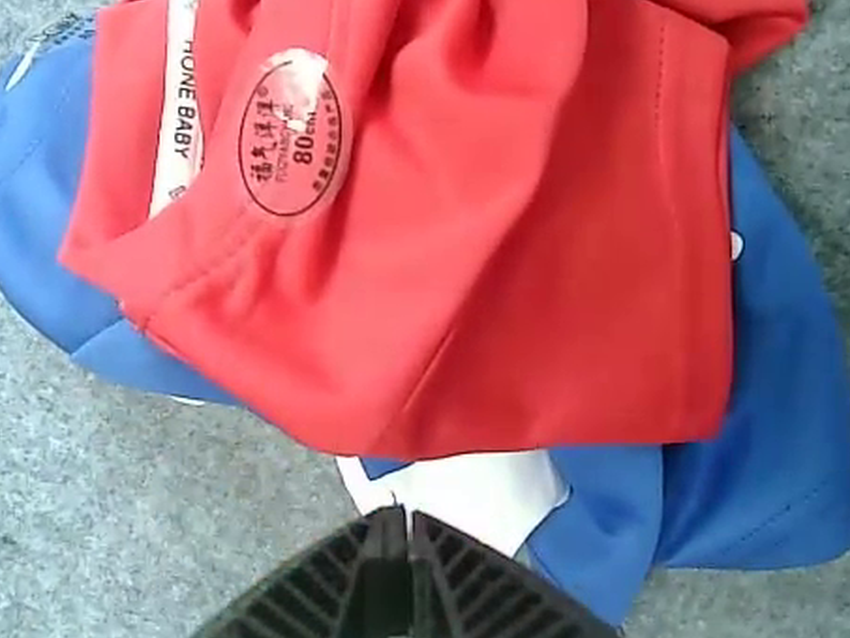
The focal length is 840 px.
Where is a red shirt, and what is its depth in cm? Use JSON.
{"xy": [460, 216], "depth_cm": 17.1}
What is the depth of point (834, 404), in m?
0.219
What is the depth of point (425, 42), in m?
0.183
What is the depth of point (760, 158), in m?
0.257
